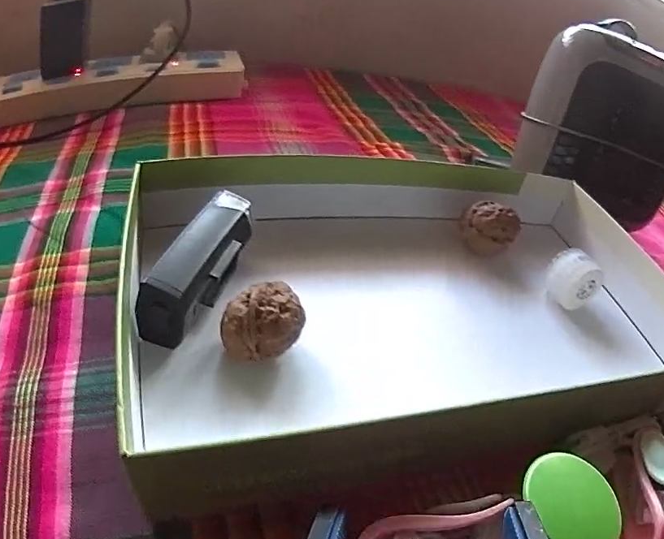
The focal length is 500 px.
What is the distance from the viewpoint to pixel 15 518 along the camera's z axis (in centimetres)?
11.4

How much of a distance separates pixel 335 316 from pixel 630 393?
116 millimetres

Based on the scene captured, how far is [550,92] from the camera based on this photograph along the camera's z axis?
0.902 feet

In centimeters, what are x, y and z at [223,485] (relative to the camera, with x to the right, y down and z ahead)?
(-2.9, 5.2, 11.6)

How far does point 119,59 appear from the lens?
389 millimetres

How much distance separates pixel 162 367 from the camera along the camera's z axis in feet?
0.537

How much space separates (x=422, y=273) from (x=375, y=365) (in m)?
0.065

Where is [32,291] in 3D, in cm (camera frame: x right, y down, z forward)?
(-12.9, 0.1, 18.8)

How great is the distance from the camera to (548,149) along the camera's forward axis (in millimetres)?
285

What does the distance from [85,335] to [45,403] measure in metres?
0.034

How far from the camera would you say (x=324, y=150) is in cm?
33.1

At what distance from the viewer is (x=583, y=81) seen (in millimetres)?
259

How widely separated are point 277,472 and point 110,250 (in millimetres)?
143

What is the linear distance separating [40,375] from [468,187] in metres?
0.221

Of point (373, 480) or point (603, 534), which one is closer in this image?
point (603, 534)

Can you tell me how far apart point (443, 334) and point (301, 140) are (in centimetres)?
19.4

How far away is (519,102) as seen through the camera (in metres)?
0.581

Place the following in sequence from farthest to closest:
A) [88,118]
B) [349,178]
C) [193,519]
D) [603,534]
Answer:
[88,118], [349,178], [193,519], [603,534]

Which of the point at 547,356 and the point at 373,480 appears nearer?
the point at 373,480

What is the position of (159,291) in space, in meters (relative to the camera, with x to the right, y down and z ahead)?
(-0.056, 0.005, 0.156)

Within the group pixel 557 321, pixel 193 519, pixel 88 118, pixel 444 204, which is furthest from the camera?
pixel 88 118

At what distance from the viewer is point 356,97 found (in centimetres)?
44.5
